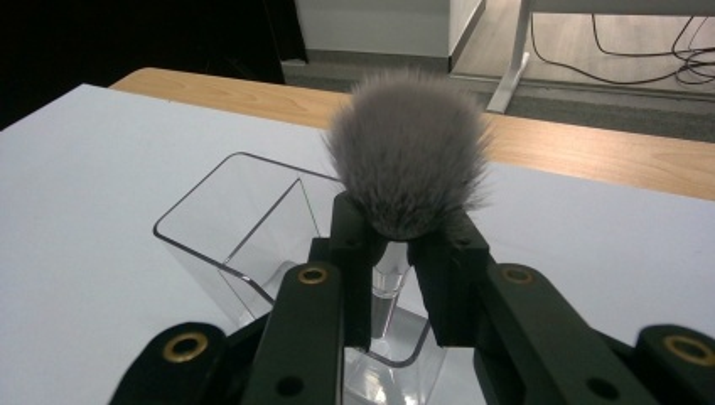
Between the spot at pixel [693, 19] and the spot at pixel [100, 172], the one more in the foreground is the spot at pixel [100, 172].
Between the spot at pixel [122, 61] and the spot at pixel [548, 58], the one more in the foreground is the spot at pixel [122, 61].
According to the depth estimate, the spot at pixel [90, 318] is 26.0 cm from the camera.
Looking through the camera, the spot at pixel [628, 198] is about 26.4 cm away.
